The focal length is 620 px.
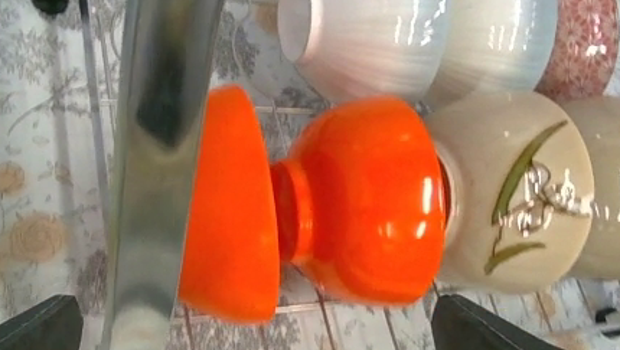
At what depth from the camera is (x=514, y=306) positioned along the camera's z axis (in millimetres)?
447

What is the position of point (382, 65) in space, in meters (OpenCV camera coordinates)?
(0.038, -0.058, 0.340)

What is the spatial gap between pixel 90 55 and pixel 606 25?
1.056ft

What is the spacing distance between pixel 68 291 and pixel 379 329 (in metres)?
0.191

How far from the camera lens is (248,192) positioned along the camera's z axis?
0.788 feet

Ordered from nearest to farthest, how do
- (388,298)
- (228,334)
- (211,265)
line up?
1. (211,265)
2. (388,298)
3. (228,334)

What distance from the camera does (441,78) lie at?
0.382 meters

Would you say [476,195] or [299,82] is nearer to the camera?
[476,195]

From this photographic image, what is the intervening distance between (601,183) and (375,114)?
0.136 metres

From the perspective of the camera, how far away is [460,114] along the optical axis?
12.94 inches

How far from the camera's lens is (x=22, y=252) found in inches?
12.70

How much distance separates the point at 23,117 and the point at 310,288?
0.661 feet

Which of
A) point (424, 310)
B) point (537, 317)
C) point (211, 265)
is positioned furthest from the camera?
point (537, 317)

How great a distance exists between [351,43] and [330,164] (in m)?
0.087

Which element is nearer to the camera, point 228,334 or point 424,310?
point 228,334

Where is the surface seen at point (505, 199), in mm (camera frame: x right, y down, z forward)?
(93, 12, 303)

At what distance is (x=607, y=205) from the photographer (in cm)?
33.8

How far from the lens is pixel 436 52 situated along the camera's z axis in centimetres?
34.2

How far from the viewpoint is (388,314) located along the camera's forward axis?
0.400 m

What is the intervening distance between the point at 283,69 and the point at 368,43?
0.441ft

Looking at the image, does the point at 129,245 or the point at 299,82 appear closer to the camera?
the point at 129,245

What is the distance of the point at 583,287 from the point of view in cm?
48.4

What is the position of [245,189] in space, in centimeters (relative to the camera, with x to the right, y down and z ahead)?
(-2.5, 0.6, 24.0)
